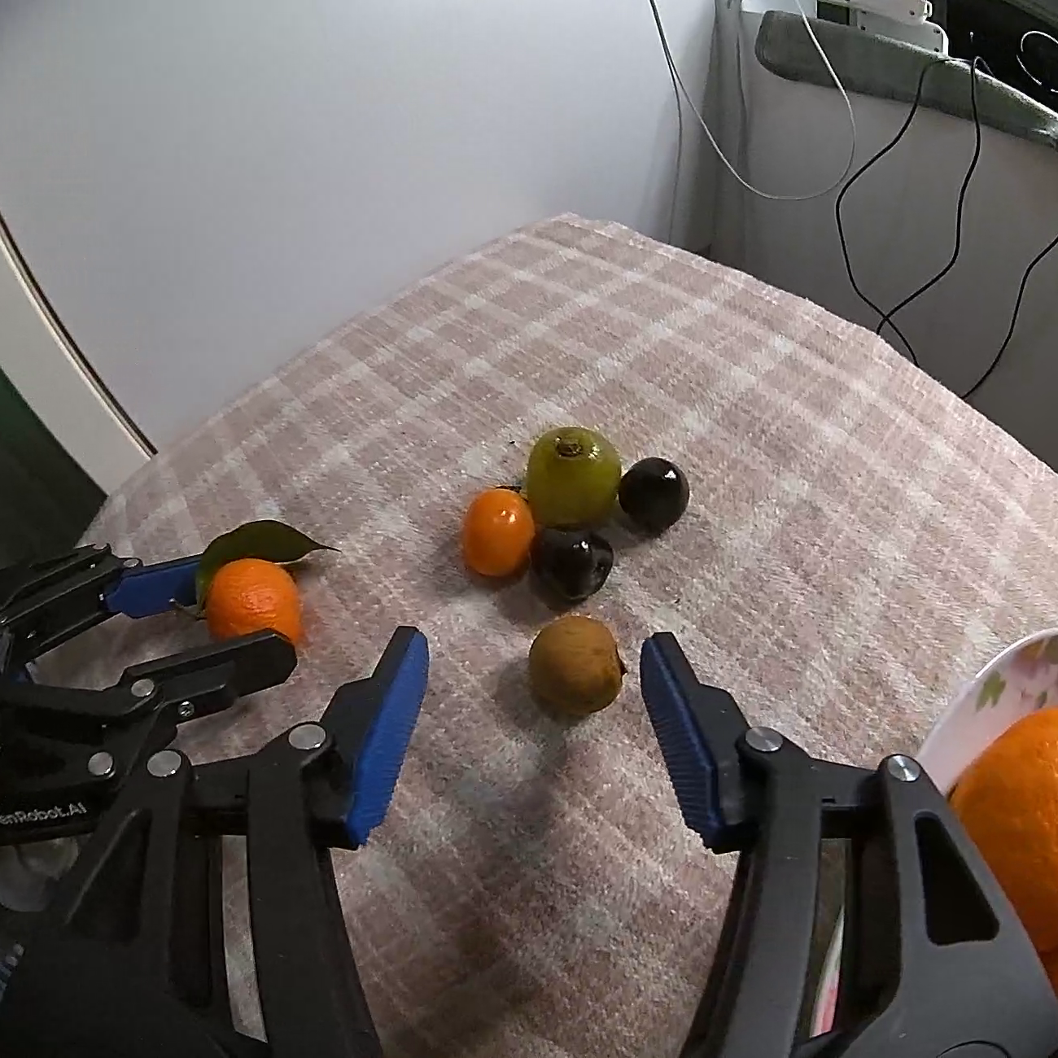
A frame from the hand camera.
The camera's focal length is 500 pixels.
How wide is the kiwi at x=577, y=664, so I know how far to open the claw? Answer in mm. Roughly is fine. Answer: approx. 26 mm
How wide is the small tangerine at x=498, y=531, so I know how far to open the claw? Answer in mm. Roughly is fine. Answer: approx. 23 mm
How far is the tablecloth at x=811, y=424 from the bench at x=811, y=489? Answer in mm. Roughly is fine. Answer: approx. 36 mm
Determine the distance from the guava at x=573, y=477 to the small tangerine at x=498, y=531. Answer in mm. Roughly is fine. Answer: approx. 30 mm
